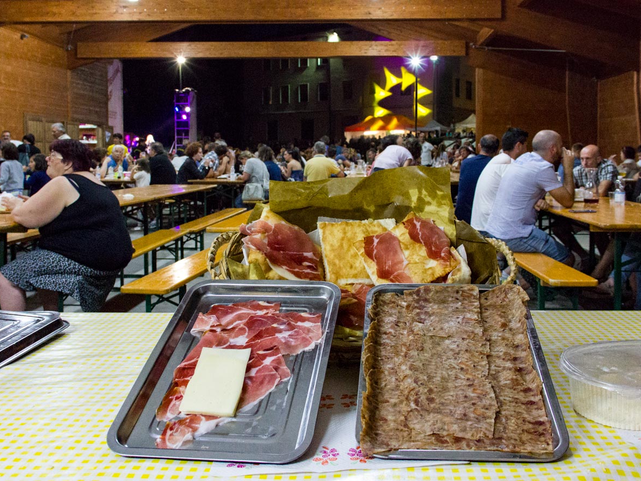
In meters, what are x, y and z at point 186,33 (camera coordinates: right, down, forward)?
(-5.46, -8.40, 23.97)

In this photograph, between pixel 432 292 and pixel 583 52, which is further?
pixel 583 52

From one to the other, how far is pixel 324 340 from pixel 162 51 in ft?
46.5

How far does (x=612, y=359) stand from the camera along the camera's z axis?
101cm

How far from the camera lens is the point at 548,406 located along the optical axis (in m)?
0.86

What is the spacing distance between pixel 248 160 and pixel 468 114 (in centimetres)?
2239

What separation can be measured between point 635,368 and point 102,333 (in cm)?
114

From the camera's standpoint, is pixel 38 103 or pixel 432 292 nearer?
pixel 432 292

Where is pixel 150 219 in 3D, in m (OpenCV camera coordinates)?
(-2.66, -0.33, 9.25)

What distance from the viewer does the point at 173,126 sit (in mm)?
22891

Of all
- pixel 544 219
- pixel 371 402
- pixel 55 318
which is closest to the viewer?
pixel 371 402

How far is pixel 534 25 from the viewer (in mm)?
10275

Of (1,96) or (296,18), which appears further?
(1,96)

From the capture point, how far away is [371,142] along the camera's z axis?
19.9m

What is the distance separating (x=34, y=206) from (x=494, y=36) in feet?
38.1

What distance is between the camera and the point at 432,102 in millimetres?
27295

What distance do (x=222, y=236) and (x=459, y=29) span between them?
13300 millimetres

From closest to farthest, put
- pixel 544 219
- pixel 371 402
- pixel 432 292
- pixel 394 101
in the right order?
pixel 371 402 < pixel 432 292 < pixel 544 219 < pixel 394 101

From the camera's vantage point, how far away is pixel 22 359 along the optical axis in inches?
48.5

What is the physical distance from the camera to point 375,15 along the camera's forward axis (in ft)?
32.5

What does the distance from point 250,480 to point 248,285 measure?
53cm

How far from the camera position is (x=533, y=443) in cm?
81

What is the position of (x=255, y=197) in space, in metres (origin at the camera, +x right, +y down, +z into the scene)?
(-0.93, -0.62, 8.48)
